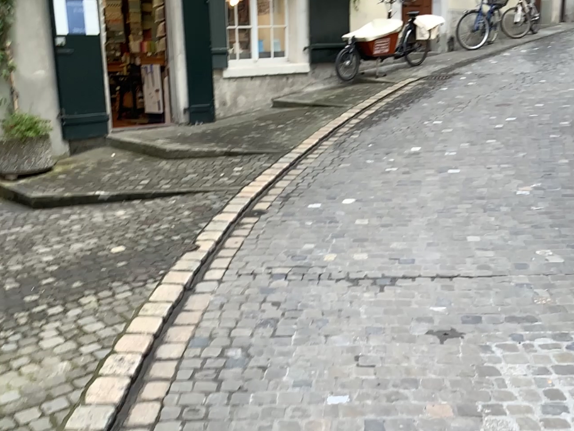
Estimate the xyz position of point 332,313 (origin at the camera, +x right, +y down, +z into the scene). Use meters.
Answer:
(0.23, 0.50, 3.68)

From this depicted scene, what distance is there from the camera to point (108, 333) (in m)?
3.47

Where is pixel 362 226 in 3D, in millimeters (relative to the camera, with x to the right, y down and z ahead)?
(525, 78, 5032)

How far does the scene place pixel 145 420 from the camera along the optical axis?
9.05ft

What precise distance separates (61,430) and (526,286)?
2.48 metres

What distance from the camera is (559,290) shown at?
3793 mm

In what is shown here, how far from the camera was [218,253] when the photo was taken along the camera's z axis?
15.4 feet

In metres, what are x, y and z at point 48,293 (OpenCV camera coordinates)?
(-1.39, 0.45, 4.05)

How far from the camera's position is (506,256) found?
14.1 feet

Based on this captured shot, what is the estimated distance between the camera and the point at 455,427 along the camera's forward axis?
263 cm

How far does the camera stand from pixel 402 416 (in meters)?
2.72

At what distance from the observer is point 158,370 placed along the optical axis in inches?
124

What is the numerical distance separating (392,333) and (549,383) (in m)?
0.76

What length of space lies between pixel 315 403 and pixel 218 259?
1.88m

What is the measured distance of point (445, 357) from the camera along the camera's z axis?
3.16m
